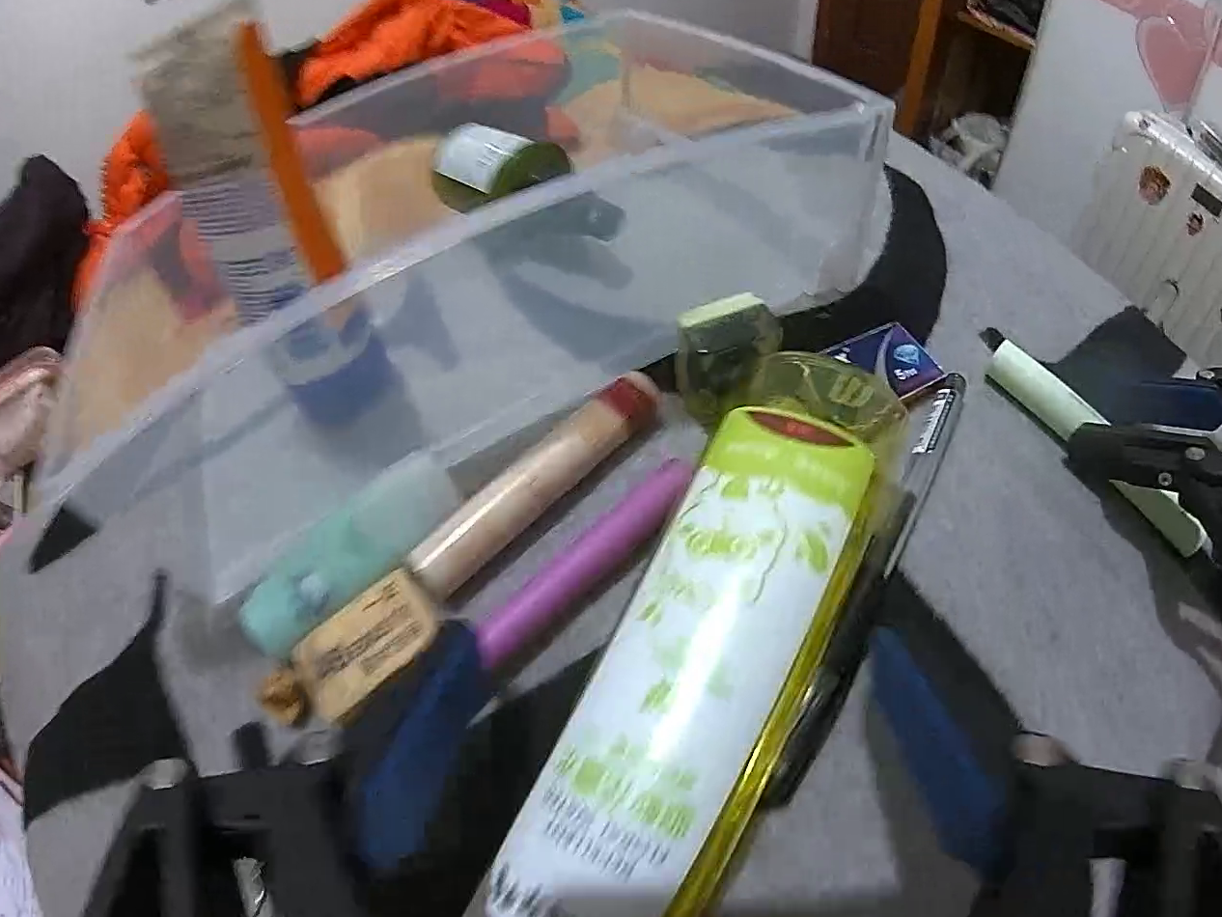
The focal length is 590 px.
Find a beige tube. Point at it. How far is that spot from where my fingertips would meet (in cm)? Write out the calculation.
Where the fingertips would meet: pixel (676, 626), depth ≈ 13.1 cm
Beige tube: pixel (523, 496), depth ≈ 14.9 cm
Forward = object depth − fingertip depth = 14.9 − 13.1 = 1.8 cm
Right of the fingertips ≈ -3.9 cm
Down from the fingertips ≈ -2.8 cm
Straight-line distance = √(forward² + right² + down²) = √(1.8² + (-3.9)² + (-2.8)²) = 5.1 cm
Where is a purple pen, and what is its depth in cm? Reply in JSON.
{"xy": [581, 569], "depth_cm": 14.2}
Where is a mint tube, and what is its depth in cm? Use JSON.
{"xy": [340, 544], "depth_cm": 13.4}
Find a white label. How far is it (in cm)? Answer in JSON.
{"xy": [678, 699], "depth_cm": 10.1}
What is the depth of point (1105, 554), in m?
0.153
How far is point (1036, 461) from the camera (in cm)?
17.3
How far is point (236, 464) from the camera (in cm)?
11.3
